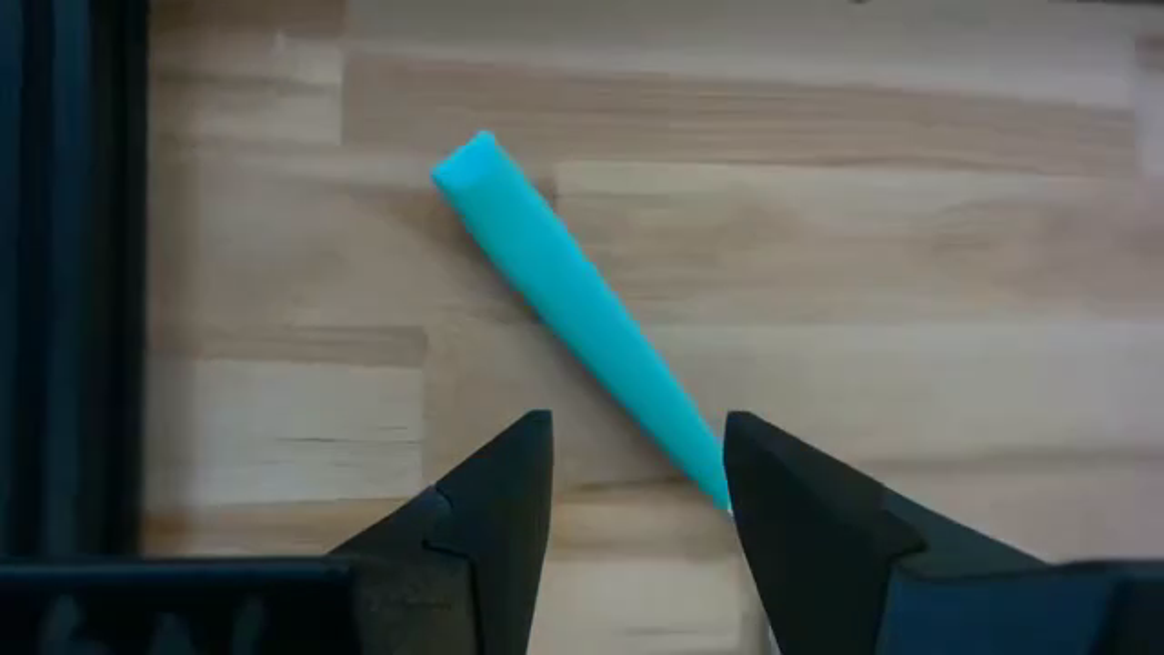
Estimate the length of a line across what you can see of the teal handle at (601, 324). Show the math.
Physical size ≈ 1.7 cm
Endpoints: (569, 349), (624, 307)
Size in pixels = √((624 − 569)² + (349 − 307)²) = 69 px
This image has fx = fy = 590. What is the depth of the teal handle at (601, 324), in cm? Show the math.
Depth = focal length × physical size ÷ size in pixels = 590 × 1.7 ÷ 69 = 14.5 cm
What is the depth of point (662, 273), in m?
0.16
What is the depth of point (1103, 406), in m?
0.17
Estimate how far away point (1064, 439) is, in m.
0.17
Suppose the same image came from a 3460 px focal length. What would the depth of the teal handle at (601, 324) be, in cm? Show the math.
Depth = focal length × physical size ÷ size in pixels = 3460 × 1.7 ÷ 69 = 85.2 cm
